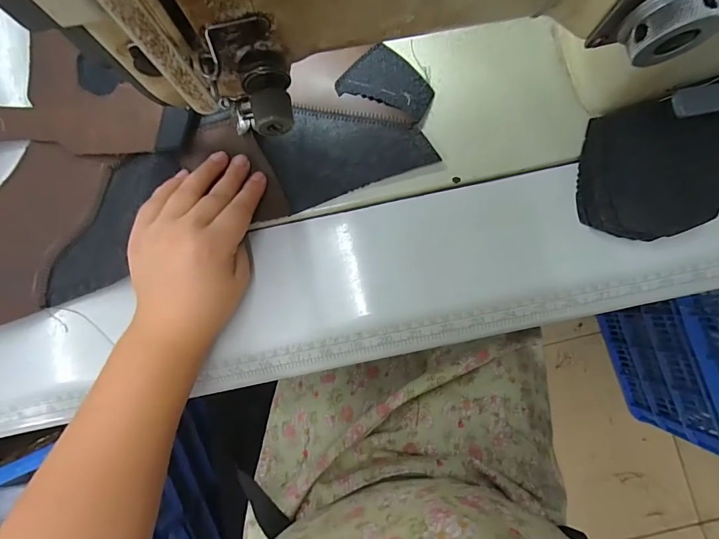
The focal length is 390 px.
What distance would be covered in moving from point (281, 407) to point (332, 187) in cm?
28.3

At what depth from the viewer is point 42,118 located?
0.32 m

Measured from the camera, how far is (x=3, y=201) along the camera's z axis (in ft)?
1.03

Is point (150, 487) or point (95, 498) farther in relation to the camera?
point (150, 487)

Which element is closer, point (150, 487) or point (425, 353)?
point (150, 487)

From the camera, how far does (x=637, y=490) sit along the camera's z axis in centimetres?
94.2

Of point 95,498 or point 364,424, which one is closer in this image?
point 95,498

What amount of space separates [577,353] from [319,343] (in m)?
0.88

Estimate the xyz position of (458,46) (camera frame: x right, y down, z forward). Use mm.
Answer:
(82, -186, 328)

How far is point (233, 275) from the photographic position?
0.28 metres

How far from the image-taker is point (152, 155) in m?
0.31

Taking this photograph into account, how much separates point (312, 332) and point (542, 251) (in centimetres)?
19.6

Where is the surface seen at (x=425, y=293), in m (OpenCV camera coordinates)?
(0.053, 0.019, 0.316)

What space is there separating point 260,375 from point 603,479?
1.02 m

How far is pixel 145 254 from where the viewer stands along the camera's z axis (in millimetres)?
267

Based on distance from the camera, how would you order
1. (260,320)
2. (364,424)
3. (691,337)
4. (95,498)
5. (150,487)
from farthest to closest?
1. (691,337)
2. (364,424)
3. (260,320)
4. (150,487)
5. (95,498)

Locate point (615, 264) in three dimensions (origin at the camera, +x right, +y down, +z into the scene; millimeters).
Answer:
(201, -4, 309)

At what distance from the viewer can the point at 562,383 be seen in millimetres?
978

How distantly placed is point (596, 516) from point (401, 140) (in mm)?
1092

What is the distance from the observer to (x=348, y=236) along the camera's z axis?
31.8 centimetres

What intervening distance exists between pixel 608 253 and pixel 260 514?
38.8 centimetres

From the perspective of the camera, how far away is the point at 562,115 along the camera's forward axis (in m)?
0.32

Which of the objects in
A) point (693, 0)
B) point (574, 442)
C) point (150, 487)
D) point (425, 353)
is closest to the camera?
point (693, 0)
